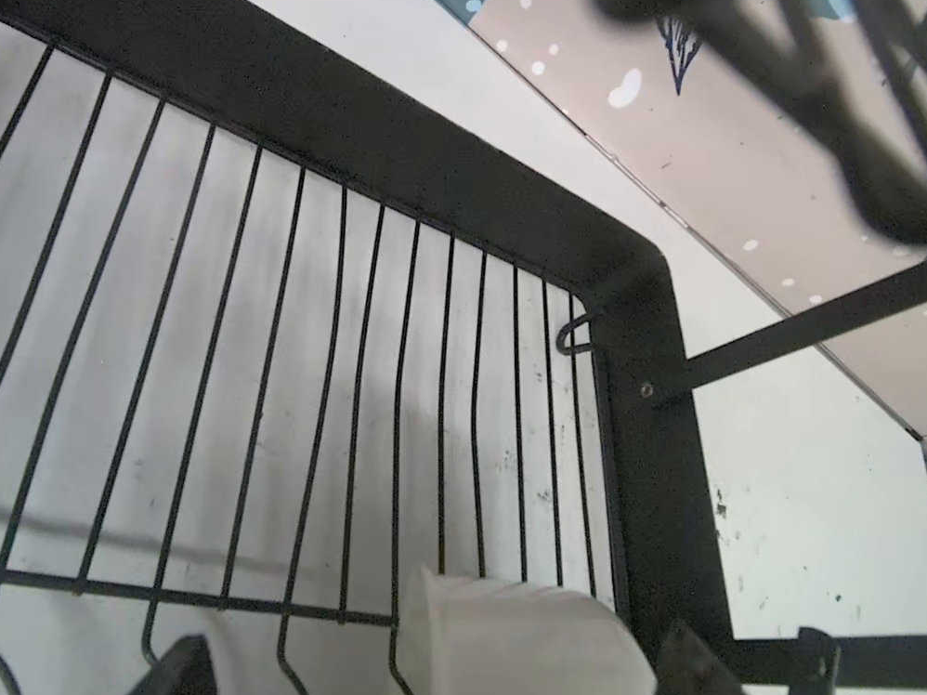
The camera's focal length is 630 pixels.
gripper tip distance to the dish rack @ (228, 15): 7.1 inches.
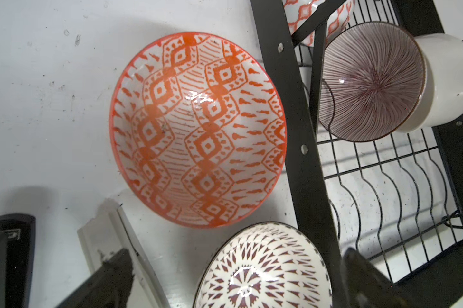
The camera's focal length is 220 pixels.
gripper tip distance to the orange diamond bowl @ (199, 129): 4.3 inches.
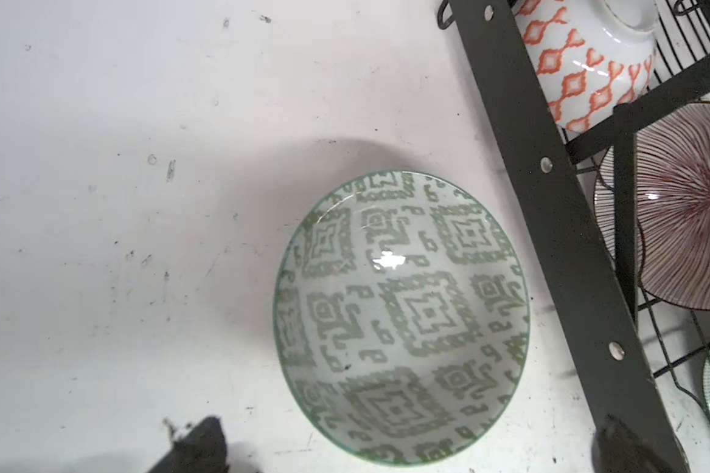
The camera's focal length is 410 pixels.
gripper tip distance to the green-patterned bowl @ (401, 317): 5.2 inches.
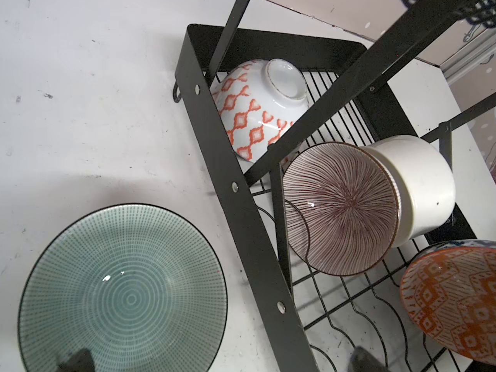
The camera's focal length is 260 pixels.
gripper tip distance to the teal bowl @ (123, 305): 4.5 inches.
